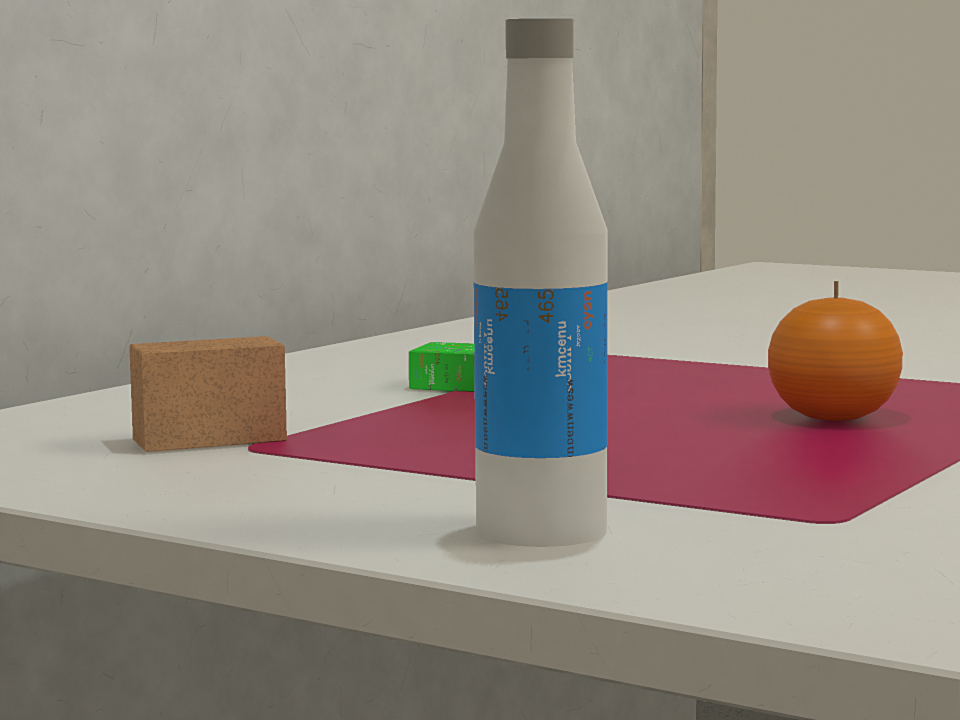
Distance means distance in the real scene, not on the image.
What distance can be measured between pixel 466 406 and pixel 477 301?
34.9cm

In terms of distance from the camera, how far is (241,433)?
107.3cm

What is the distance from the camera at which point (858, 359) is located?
109.3cm

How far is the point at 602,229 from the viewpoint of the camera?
84.0cm

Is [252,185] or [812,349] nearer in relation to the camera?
[812,349]

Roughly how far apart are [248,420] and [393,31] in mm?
648

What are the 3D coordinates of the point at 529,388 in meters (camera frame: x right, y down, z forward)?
(0.022, 0.012, 0.833)

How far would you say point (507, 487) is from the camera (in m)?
0.843

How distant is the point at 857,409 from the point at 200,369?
0.379m

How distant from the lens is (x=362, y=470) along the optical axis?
1.008 m

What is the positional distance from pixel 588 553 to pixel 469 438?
26.5 centimetres

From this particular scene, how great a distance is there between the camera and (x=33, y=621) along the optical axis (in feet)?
4.395

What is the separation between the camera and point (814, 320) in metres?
1.105

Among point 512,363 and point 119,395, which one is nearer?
point 512,363

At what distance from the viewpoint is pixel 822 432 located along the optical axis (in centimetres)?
109.6

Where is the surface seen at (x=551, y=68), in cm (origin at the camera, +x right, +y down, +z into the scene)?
(3.1, -12.7, 82.7)

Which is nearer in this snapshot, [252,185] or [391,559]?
[391,559]
